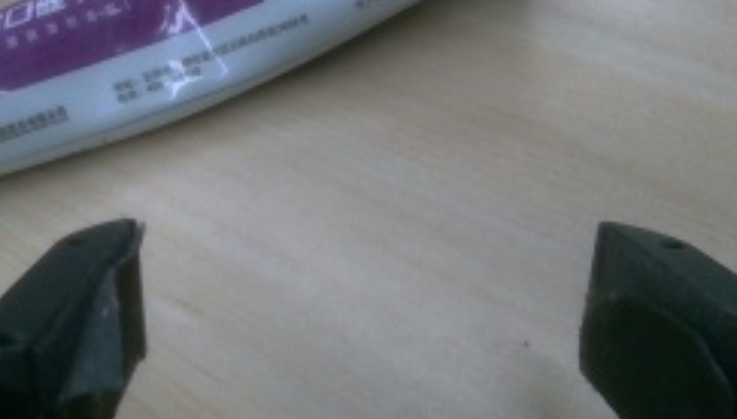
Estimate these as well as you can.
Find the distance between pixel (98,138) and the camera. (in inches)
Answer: 5.7 inches
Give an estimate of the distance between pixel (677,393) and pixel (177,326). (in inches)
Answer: 3.6 inches
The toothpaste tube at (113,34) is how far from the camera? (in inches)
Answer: 5.5 inches
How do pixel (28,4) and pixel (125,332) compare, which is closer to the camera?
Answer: pixel (125,332)
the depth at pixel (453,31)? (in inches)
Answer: 6.6 inches
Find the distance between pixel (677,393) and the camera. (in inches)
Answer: 3.1 inches
